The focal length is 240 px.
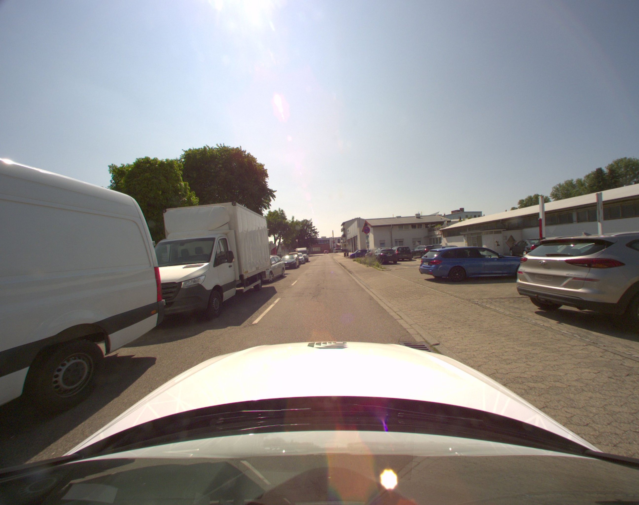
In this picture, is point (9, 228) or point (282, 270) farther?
point (282, 270)

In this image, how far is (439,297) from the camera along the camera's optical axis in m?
6.91

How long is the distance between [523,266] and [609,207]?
17734mm

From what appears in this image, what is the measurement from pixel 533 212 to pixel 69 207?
27502 millimetres

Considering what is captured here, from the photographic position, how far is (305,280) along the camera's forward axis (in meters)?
12.8

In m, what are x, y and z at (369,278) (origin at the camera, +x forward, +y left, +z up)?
(12.44, -2.37, -1.40)

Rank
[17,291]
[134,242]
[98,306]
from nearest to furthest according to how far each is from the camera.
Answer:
1. [17,291]
2. [98,306]
3. [134,242]

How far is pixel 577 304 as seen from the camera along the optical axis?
407 cm

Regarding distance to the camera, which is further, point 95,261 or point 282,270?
point 282,270

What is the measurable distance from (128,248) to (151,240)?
49 centimetres

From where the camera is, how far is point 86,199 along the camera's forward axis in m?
3.11

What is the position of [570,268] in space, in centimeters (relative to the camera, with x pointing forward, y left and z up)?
(420, -434, -30)

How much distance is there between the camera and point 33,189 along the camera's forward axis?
2.52m

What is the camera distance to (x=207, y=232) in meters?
6.90

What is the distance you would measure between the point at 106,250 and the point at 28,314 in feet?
3.66

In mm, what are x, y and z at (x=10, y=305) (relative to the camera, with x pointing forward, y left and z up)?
(2137, 2804, -475)

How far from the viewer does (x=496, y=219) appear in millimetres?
24817

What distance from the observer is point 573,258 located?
4.18 m

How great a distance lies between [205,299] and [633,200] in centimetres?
2312

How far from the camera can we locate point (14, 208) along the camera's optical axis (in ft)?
7.60

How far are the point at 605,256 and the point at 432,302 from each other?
333cm

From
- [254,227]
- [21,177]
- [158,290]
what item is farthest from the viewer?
[254,227]

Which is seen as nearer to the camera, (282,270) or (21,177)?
(21,177)
